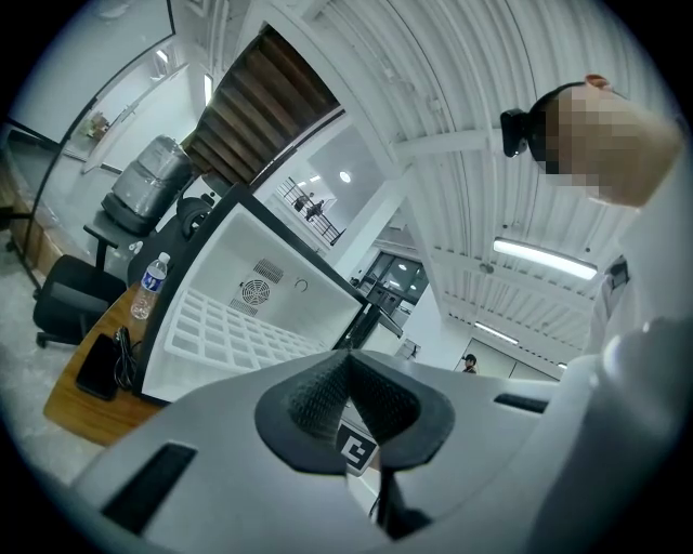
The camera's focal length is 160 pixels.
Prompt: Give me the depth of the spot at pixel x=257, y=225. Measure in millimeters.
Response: 226 millimeters

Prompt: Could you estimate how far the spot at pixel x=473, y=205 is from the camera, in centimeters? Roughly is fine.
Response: 155 centimeters

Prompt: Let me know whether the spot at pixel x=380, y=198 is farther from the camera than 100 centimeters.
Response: Yes

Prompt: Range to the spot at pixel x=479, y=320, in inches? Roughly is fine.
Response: 144 inches

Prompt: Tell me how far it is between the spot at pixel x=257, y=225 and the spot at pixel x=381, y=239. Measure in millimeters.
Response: 4702 millimeters

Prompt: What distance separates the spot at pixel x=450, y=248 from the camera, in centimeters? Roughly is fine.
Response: 250 centimeters

